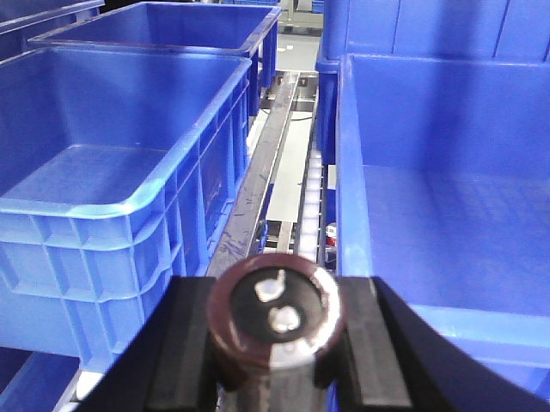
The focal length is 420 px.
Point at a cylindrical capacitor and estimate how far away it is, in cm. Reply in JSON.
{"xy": [276, 311], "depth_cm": 8.8}
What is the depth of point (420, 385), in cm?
7.3
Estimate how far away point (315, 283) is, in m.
0.093
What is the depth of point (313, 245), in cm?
53.3
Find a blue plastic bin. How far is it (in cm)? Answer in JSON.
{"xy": [190, 27], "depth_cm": 96.1}
